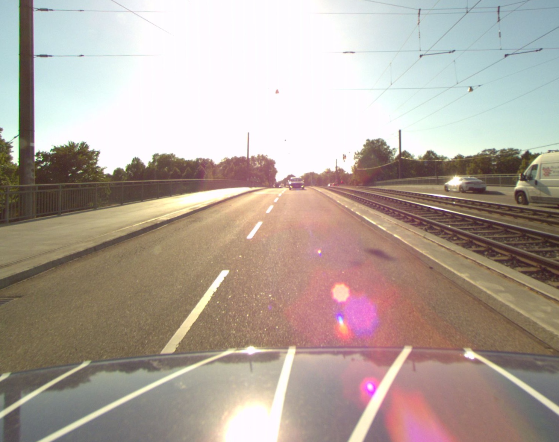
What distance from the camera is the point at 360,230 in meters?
10.0

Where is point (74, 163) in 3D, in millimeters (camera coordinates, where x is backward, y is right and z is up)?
(-45113, -26731, 7735)

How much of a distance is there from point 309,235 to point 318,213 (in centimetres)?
525

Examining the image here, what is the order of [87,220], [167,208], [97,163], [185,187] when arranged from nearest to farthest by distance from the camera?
[87,220], [167,208], [185,187], [97,163]

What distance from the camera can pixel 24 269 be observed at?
256 inches

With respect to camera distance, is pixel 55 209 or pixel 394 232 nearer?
pixel 394 232

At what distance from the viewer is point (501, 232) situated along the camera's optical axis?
27.1ft

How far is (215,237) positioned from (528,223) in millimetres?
8855

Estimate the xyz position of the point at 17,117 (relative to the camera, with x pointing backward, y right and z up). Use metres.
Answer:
(-11.79, -9.01, 3.59)

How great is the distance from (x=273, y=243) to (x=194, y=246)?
6.48ft

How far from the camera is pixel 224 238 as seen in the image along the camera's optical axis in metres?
9.64

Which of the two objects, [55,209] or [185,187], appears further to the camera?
[185,187]

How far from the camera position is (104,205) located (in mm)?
16692

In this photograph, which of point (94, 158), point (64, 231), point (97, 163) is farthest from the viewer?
point (97, 163)

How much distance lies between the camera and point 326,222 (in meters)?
11.7

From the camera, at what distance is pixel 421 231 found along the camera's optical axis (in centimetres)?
882

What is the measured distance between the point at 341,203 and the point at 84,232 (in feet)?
36.2

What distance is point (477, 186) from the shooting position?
27.3m

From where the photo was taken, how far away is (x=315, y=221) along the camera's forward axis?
40.0 feet

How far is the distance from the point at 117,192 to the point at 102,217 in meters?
4.69

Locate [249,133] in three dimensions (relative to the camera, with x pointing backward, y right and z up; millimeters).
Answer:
(-68675, -6018, 18054)

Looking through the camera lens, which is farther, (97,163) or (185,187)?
(97,163)

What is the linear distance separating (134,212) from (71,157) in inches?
1507
